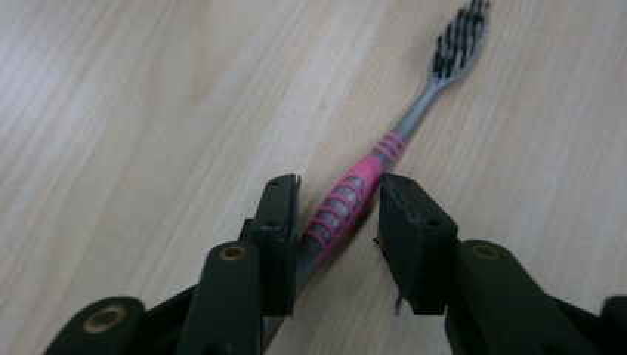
[INFO] the toothbrush at <413, 123> depth: 11.8 centimetres
[INFO] the toothbrush at <413, 123> → the surface at <62, 182> length: 13.7 centimetres
[INFO] depth of the surface at <173, 163>: 12.2 centimetres
[INFO] the surface at <55, 105> vs the surface at <604, 215> closest: The surface at <604, 215>
[INFO] viewer distance to the surface at <65, 289>: 11.6 centimetres
